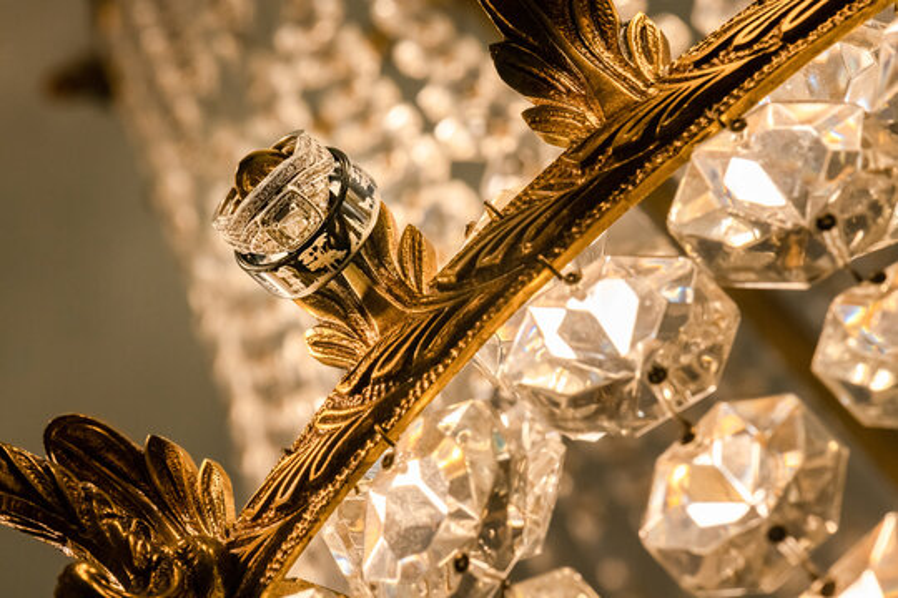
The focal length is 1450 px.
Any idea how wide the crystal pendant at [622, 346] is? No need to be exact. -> Approx. 2 centimetres.
